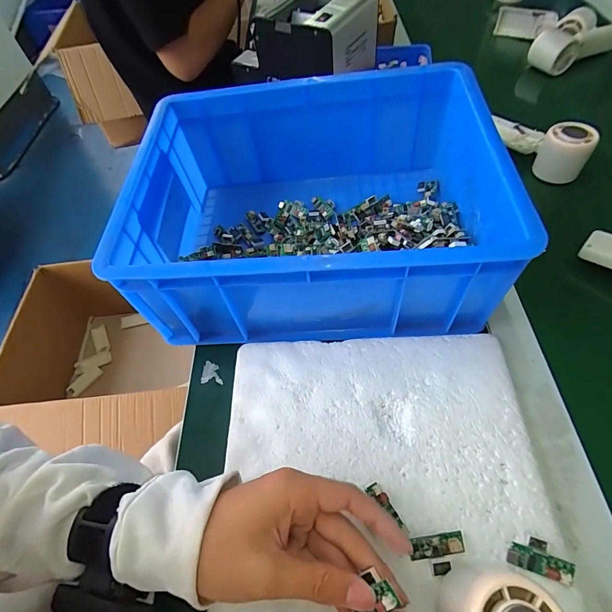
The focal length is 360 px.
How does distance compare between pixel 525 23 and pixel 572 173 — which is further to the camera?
pixel 525 23

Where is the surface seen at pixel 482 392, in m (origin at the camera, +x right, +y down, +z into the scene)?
(0.153, 0.075, 0.316)

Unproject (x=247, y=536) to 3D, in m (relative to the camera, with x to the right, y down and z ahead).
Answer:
(-0.035, 0.136, 0.215)

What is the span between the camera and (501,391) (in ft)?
1.035

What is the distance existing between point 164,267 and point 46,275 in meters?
0.971

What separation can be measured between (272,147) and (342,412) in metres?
0.327

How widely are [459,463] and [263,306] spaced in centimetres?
20.6

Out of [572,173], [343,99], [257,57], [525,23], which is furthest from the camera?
[525,23]

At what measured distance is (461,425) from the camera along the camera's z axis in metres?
0.303

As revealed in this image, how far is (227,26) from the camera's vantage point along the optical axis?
0.743 metres

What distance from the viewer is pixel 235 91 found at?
402 mm

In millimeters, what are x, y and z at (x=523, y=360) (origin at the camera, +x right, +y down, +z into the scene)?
(203, 51, 339)

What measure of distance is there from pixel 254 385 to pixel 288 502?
0.130 metres

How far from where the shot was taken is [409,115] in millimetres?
419

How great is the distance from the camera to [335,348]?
1.161 feet

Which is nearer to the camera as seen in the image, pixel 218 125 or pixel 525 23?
pixel 218 125

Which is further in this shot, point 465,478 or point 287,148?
point 287,148

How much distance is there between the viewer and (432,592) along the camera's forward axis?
0.785 feet

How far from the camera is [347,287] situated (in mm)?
291

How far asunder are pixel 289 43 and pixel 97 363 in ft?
3.356

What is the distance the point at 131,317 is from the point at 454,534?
3.867 feet

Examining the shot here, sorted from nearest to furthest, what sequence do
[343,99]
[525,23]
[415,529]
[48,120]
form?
1. [415,529]
2. [343,99]
3. [525,23]
4. [48,120]

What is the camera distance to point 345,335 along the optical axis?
0.368 meters
